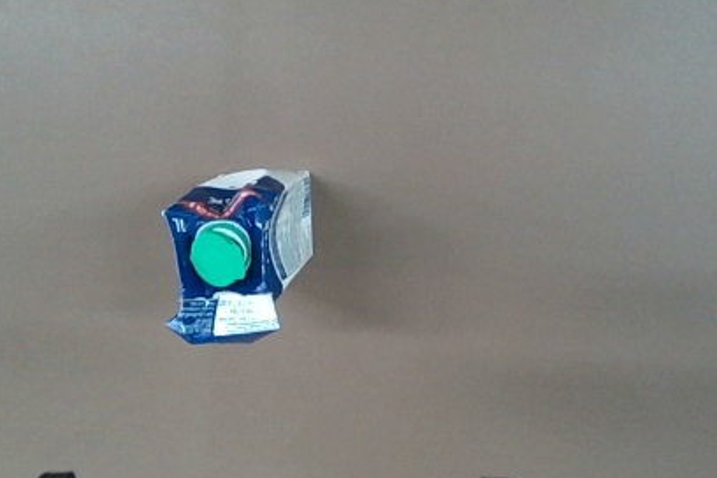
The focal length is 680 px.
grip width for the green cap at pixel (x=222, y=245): 33 mm
